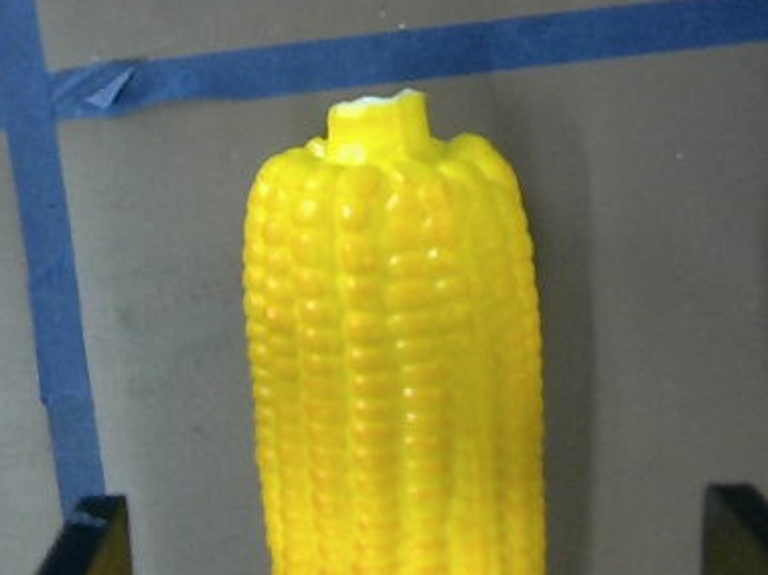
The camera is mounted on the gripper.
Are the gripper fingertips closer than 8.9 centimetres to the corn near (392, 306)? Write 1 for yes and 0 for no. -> 1
